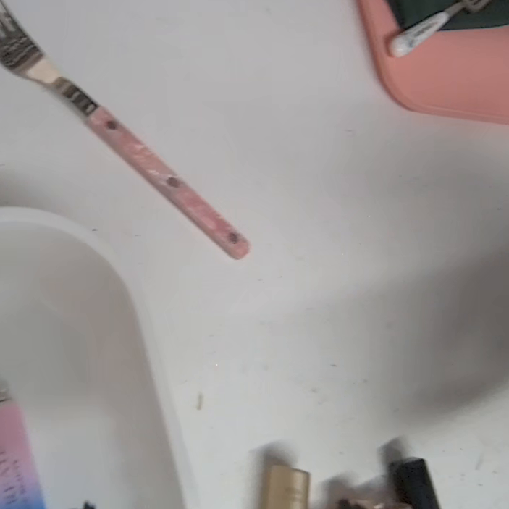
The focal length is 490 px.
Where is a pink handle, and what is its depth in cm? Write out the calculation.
Position in the image: (116, 135)
Opposite edges: (92, 113), (246, 253)
Apparent size = sqrt((246 - 92)**2 + (253 - 113)**2) = 208 px
Physical size ~ 11.5 cm
Depth = focal length * physical size / apparent size = 490 * 11.5 / 208 = 27.1 cm
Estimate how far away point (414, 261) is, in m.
0.342
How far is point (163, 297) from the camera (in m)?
0.264
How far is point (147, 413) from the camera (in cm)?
19.4
